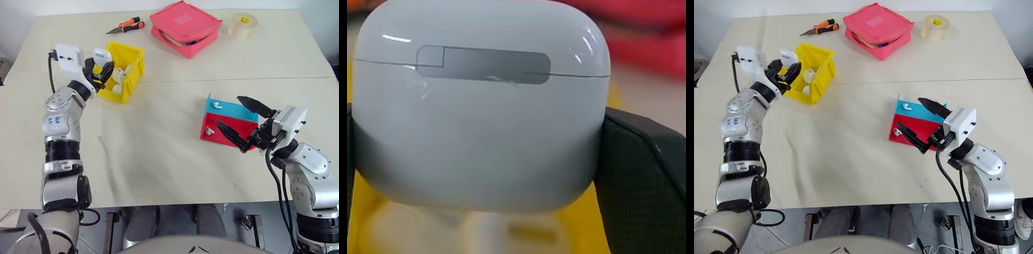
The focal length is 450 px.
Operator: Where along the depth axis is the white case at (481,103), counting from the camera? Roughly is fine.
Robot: Somewhere near 3 in.
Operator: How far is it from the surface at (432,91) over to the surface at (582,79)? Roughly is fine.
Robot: Straight line: 1 in.
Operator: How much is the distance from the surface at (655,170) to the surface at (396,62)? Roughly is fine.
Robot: My estimate is 2 in.
